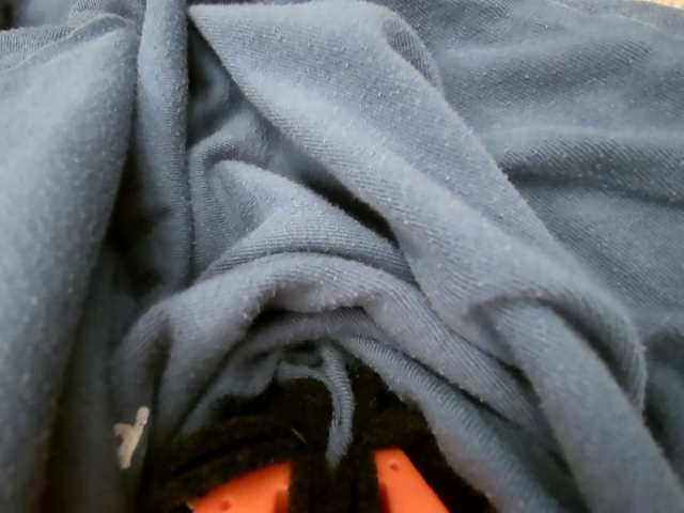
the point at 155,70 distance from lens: 8 cm.
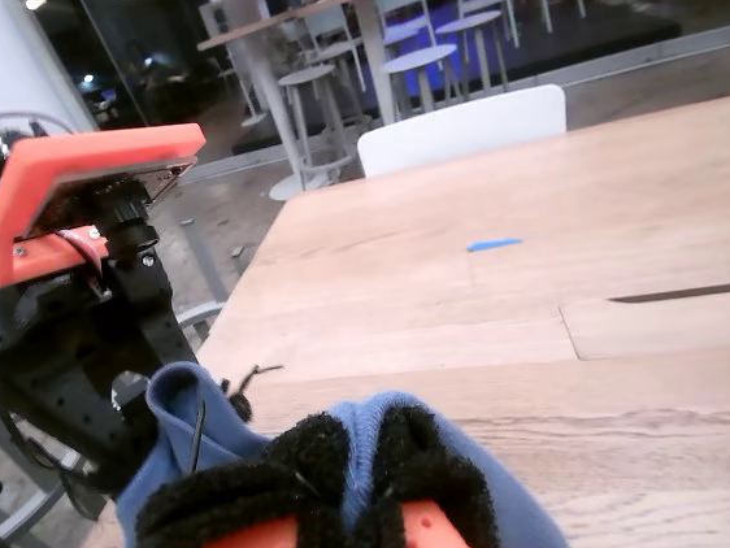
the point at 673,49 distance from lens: 323 cm.
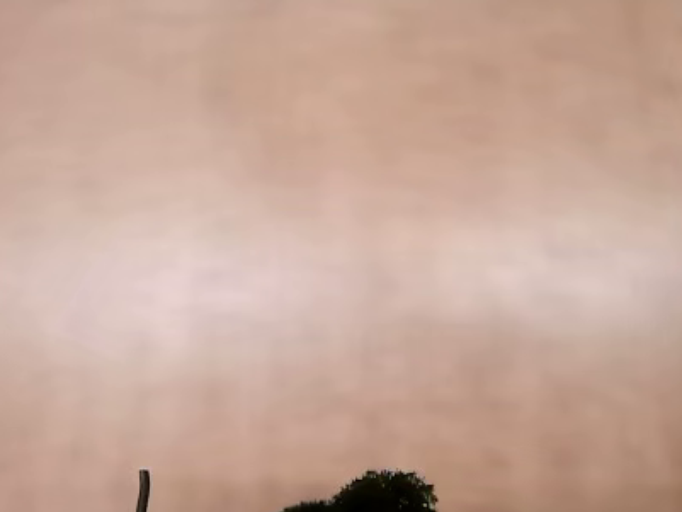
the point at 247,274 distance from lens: 14 cm.
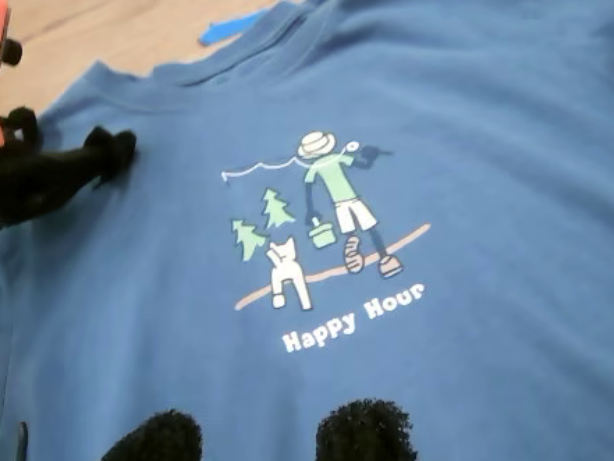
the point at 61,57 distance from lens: 39 cm.
